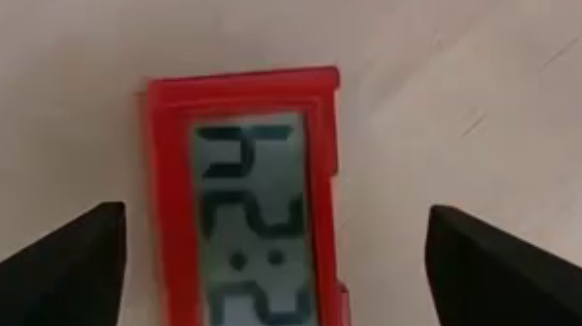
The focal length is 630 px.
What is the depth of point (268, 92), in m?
0.113
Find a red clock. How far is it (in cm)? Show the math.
Pixel: (255, 247)
Edges: (159, 257), (334, 244)
Span in the image = √((334 - 159)² + (257 - 244)²) = 175 px
Physical span ≈ 3.3 cm
Depth = focal length × physical span / span in the image = 630 × 3.3 / 175 = 11.9 cm
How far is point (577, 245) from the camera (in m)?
0.145
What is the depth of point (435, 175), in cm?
13.6
